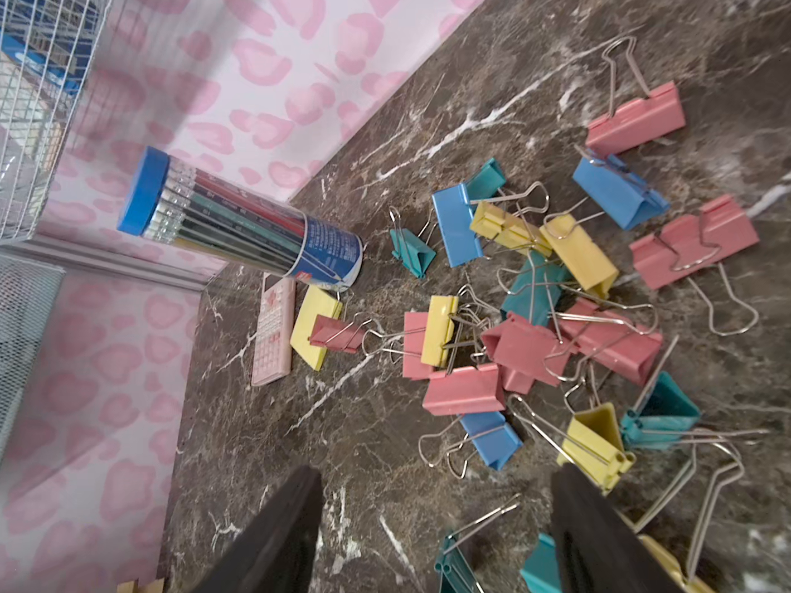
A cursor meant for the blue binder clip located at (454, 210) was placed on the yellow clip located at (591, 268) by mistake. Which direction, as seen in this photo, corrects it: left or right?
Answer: Left.
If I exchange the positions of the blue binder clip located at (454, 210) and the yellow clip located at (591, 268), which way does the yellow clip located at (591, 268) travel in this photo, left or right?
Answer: Left.
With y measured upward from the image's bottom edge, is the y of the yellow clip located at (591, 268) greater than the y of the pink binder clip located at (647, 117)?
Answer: No.
